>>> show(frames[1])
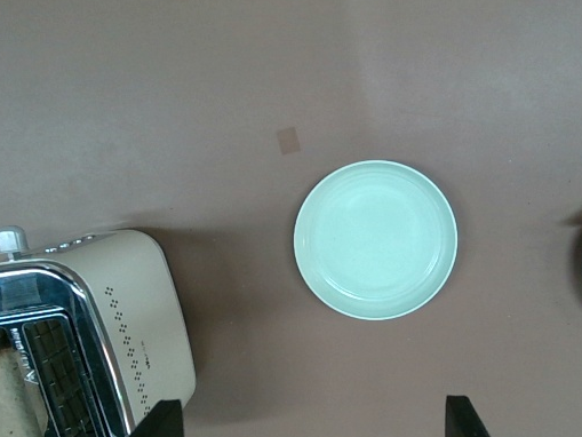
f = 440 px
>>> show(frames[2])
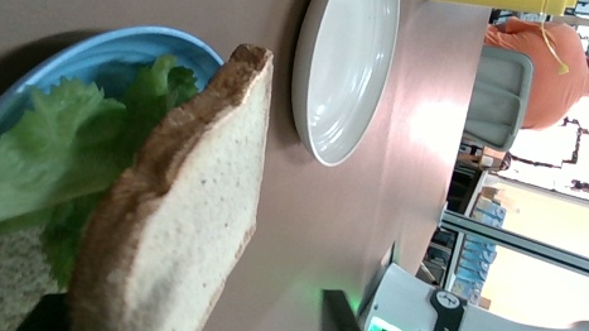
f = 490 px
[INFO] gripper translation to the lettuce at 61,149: 1.9 in left, 2.1 in up and 0.4 in forward
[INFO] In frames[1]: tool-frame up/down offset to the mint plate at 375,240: 1.0 in up
